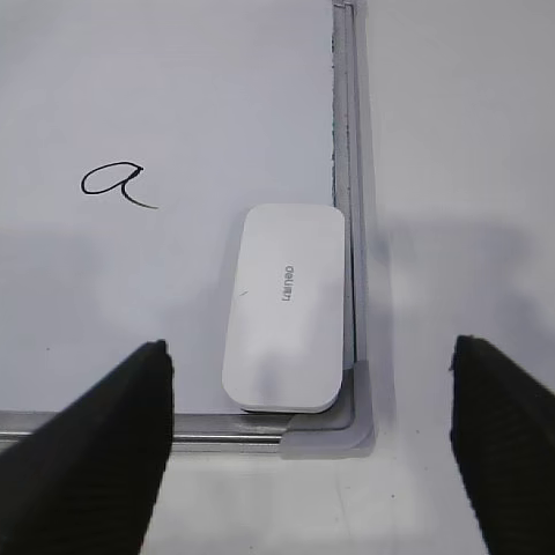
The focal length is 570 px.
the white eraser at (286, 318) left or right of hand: Left.
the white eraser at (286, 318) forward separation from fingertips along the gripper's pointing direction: 6.2 in.
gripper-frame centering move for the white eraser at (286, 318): 0.4 in to the left / 3.1 in down.
